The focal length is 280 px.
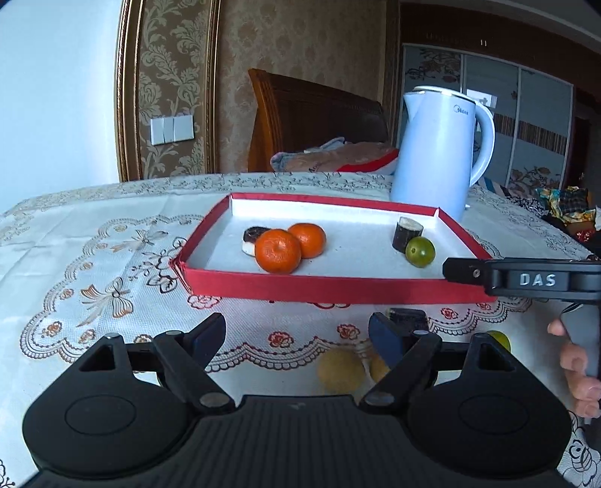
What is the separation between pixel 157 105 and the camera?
0.763 meters

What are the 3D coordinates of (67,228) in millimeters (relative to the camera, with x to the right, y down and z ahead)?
(-367, -34, 338)

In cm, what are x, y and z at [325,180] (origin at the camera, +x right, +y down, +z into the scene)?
(6.3, -15.3, 61.1)

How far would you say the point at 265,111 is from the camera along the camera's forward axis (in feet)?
3.672

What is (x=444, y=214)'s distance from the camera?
1.227 feet

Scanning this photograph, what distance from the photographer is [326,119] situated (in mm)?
1561

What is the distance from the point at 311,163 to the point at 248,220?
0.829 metres

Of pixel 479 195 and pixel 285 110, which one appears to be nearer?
pixel 479 195

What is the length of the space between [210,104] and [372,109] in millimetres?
1769

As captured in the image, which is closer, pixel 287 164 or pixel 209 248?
pixel 209 248

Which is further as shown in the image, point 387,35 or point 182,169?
point 387,35

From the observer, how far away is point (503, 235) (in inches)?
16.20

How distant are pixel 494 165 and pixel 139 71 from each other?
12.057 feet

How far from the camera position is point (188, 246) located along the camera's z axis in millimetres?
250

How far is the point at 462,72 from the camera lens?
2541 millimetres

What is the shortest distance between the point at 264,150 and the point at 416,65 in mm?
3079

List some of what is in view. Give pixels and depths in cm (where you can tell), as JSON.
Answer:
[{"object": "wooden chair", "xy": [312, 120], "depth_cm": 143.0}, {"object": "patterned cloth", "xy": [94, 263], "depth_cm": 26.6}, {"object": "green fruit", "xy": [500, 340]}, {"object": "red-rimmed tray", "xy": [338, 289], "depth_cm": 22.8}]

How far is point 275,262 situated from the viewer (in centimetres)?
25.6
